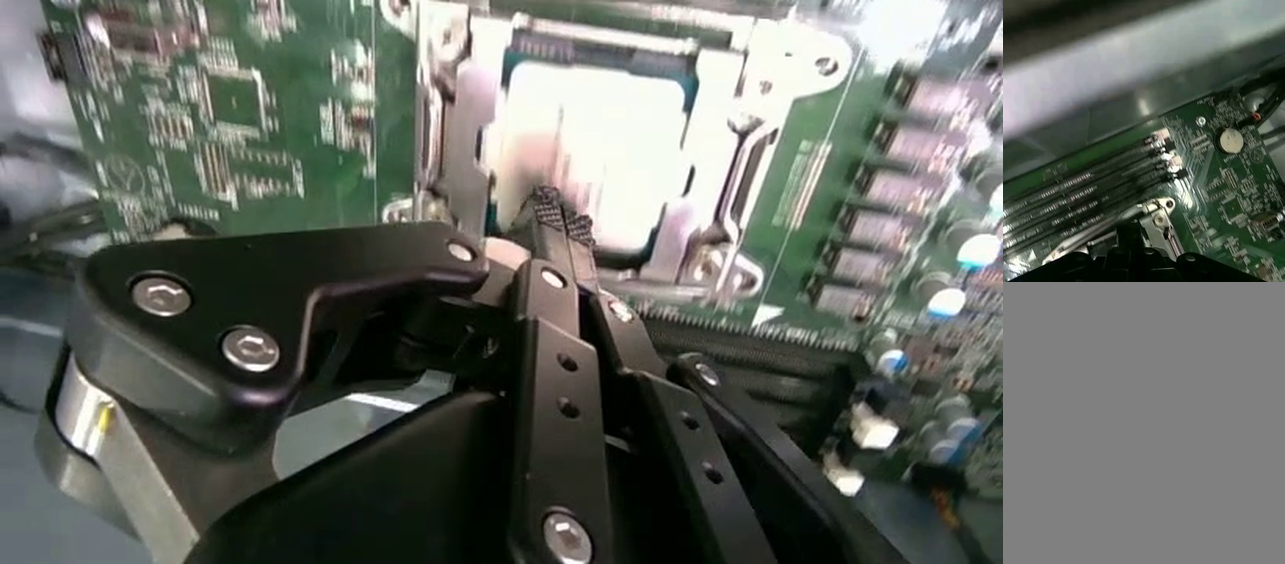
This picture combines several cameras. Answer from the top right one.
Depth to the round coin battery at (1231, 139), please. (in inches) 7.2 inches.
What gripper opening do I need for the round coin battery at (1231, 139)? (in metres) 0.022 metres.
